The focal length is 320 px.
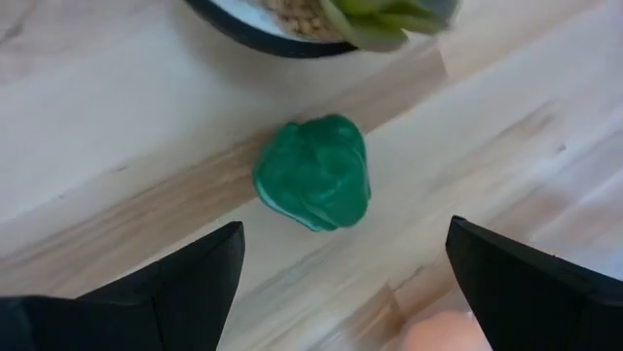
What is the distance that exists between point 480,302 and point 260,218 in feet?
0.348

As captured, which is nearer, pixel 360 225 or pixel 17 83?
pixel 17 83

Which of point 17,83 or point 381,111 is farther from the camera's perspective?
point 381,111

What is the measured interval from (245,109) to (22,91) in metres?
0.085

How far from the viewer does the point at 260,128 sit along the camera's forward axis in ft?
0.500

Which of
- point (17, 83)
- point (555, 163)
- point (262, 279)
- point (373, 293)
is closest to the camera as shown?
point (17, 83)

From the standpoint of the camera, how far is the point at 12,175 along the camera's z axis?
4.91 inches

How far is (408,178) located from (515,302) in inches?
4.57

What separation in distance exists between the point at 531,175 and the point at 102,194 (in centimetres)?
25.8

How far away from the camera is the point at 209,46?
13.8 cm

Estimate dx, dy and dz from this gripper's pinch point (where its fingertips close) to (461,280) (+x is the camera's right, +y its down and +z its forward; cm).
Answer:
(3.5, 1.2, -1.4)

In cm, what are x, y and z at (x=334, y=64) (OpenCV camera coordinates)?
(1.0, -5.7, 15.8)

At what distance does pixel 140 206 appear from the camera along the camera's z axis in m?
0.142

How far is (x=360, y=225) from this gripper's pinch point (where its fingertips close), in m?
0.075

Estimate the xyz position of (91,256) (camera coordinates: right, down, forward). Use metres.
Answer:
(-0.100, 0.035, 0.140)

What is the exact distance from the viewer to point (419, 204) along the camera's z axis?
19.2 centimetres

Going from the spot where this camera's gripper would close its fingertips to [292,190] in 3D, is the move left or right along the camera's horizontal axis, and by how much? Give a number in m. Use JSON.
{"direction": "left", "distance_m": 0.019}

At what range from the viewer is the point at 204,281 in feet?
0.254

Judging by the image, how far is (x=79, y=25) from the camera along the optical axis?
0.122m

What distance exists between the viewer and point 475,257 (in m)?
0.088

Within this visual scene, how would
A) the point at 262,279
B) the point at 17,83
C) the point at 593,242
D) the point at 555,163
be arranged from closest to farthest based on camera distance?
the point at 17,83 < the point at 262,279 < the point at 555,163 < the point at 593,242

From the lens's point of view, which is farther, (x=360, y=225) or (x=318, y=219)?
(x=360, y=225)

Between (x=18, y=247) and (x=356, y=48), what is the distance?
15.7 cm

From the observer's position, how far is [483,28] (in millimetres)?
181

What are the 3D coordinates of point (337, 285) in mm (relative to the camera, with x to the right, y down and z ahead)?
(13, 62, 185)

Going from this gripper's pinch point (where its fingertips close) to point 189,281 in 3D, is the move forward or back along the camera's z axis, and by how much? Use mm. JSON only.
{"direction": "back", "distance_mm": 39}
